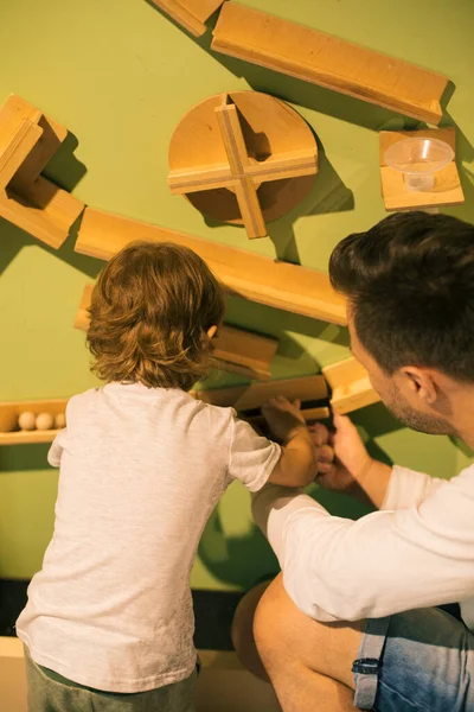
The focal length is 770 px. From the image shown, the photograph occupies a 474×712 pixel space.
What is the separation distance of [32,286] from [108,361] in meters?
0.24

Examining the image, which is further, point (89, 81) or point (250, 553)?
point (250, 553)

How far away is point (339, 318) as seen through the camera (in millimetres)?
1167

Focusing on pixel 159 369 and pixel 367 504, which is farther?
pixel 367 504

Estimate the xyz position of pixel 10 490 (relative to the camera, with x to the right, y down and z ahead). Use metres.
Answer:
(-0.43, 0.25, 1.45)

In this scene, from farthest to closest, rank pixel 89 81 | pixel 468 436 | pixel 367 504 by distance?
pixel 367 504, pixel 89 81, pixel 468 436

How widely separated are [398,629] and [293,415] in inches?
14.8

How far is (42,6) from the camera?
3.54ft

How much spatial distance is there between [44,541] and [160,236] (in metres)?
0.68

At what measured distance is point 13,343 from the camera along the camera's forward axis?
132 cm

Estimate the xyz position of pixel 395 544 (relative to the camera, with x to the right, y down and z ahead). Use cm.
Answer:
(18, 22, 90)

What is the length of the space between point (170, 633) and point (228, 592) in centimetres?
44

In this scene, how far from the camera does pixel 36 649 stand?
3.55ft

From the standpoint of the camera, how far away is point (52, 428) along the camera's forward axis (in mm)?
1329

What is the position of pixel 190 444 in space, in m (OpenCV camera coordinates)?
(-0.06, 0.12, 1.06)

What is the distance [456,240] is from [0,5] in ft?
2.39

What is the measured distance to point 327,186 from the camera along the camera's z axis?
1.14 metres

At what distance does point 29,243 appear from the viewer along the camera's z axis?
124 cm

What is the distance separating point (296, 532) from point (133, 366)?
0.33 meters

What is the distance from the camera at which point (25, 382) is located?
1.35 metres

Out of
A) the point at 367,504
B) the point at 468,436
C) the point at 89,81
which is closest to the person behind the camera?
the point at 468,436

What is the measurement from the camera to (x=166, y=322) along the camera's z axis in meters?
1.09
